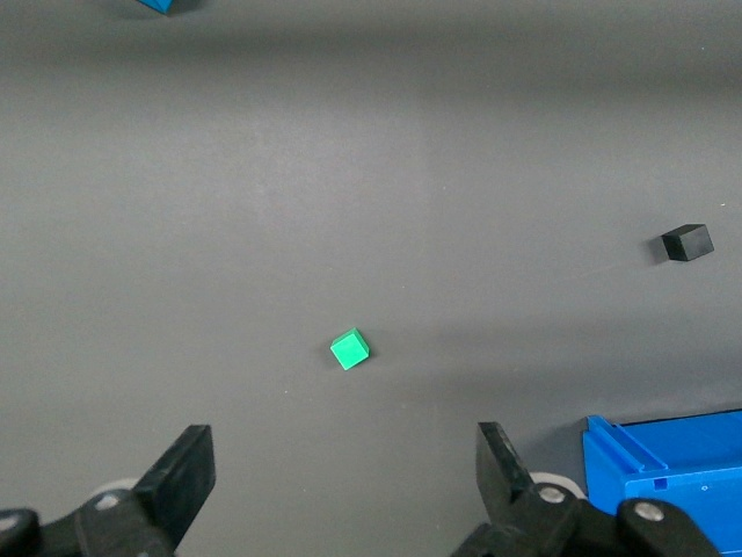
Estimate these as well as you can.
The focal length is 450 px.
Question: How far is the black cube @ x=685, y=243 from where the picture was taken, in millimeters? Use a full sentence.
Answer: The camera sees the black cube @ x=685, y=243 at a depth of 547 mm.

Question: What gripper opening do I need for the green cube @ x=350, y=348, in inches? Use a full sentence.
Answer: A gripper closing on the green cube @ x=350, y=348 needs an opening of about 1.7 in.

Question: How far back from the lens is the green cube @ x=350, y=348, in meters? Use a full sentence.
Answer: The estimated depth of the green cube @ x=350, y=348 from the camera is 0.569 m.

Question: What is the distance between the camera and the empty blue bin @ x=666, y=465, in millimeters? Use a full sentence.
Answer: In this image, the depth of the empty blue bin @ x=666, y=465 is roughly 498 mm.

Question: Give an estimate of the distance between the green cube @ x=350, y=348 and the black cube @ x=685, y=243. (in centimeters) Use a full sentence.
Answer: The segment joining the green cube @ x=350, y=348 and the black cube @ x=685, y=243 has a length of 43.4 cm.

